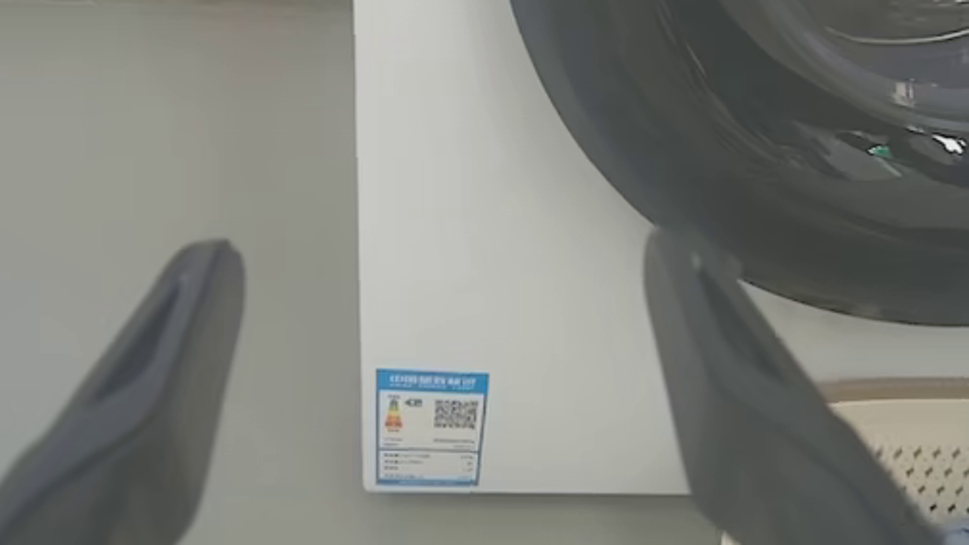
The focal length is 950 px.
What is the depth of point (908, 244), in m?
0.463
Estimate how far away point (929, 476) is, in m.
0.591
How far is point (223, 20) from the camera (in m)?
1.228
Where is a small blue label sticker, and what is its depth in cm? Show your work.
Pixel: (432, 402)
Opposite edges: (372, 426), (481, 430)
Size in pixels = sqrt((481 - 372)^2 + (430 - 426)^2) = 109 px
Real size: about 6.6 cm
Depth = focal length * real size / size in pixels = 950 * 6.6 / 109 = 57.5 cm
